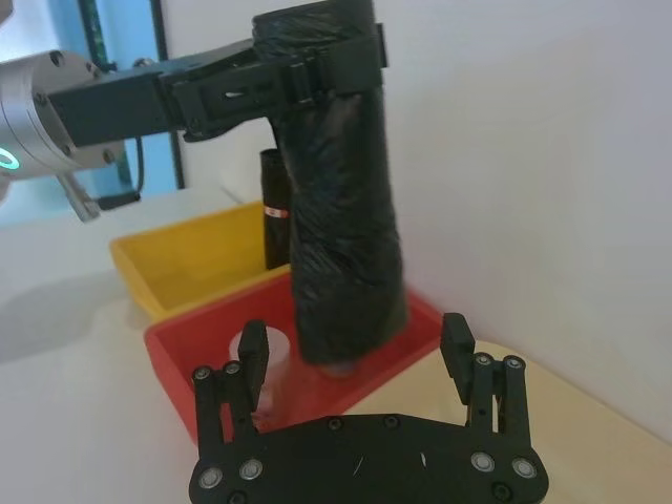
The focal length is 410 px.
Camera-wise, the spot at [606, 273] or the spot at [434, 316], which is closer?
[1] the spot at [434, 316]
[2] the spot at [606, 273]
2
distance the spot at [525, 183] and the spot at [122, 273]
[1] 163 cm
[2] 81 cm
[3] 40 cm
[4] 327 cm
3
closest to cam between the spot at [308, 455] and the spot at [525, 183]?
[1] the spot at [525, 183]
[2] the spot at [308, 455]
2
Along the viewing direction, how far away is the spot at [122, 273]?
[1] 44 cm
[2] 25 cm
1
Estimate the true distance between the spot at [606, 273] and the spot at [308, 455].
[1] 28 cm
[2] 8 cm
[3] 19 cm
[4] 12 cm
1
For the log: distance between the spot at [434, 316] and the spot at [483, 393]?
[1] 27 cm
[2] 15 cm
1
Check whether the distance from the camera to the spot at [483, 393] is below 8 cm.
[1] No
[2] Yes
1
